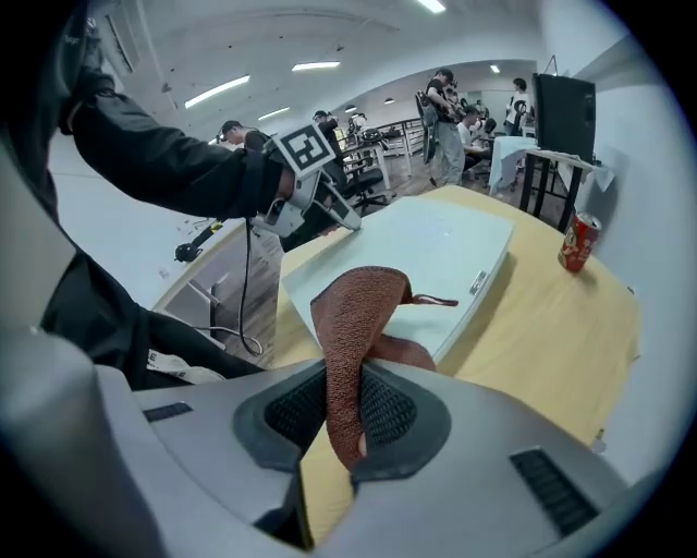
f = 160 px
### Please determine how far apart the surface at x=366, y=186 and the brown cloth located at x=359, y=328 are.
around 6.5ft

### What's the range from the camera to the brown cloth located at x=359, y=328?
around 0.3ft

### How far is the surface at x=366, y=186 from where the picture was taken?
around 5.8ft

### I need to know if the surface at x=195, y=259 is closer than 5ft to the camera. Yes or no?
yes

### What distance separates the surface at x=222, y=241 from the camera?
around 3.5ft

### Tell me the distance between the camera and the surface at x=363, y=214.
around 6.7ft

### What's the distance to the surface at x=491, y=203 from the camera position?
around 1.1ft

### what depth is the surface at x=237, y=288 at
around 6.7ft

